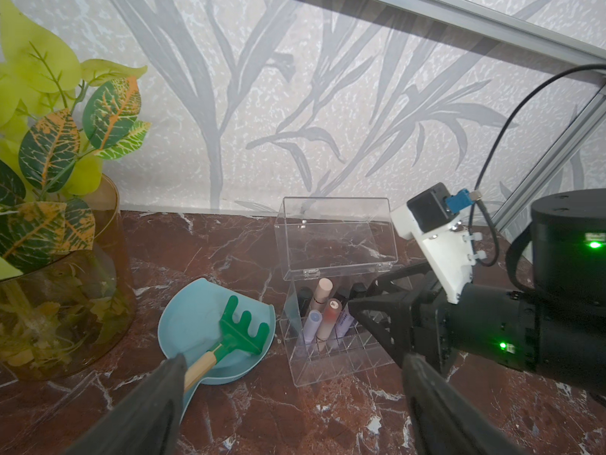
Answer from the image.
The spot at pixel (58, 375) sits 0.268 m from the camera.
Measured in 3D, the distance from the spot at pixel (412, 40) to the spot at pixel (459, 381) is 0.520 m.
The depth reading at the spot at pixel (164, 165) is 0.475 m.
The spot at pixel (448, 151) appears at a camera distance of 0.617 m.
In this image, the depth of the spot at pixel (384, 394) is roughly 0.344 m.
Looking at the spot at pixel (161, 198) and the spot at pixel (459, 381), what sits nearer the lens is the spot at pixel (459, 381).
